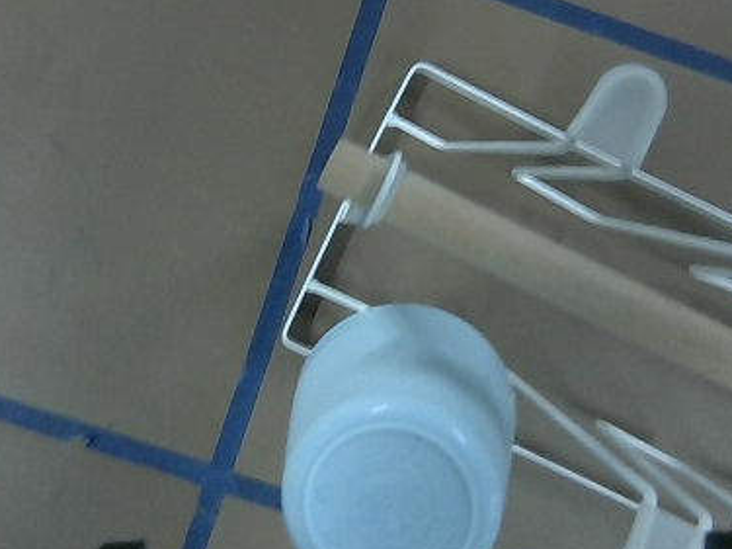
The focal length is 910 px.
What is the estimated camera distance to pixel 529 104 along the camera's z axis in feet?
1.282

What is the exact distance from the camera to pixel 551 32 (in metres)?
0.390

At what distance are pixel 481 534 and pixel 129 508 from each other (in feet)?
0.712

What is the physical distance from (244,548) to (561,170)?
21.2 cm

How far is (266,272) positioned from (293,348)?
0.113 feet

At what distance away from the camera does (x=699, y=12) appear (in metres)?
0.394

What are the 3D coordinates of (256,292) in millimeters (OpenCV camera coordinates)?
(-47, 7, 389)

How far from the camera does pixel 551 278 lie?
22.2cm

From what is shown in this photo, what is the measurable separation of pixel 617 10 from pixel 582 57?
0.085 ft

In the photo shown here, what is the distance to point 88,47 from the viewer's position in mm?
380

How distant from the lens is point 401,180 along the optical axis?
215mm

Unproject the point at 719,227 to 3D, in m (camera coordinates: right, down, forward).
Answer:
(0.153, -0.020, 0.396)

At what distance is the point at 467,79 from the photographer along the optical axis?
389 mm

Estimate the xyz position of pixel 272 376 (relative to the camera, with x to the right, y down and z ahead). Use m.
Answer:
(-0.040, 0.043, 0.391)

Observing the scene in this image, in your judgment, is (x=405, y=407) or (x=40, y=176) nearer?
(x=405, y=407)

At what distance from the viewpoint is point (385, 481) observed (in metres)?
0.216

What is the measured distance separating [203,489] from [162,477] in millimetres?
18

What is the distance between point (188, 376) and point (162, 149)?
0.319 feet

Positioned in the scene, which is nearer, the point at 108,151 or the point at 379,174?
the point at 379,174

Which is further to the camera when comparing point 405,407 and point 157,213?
point 157,213

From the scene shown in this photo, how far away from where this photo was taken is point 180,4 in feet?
1.250
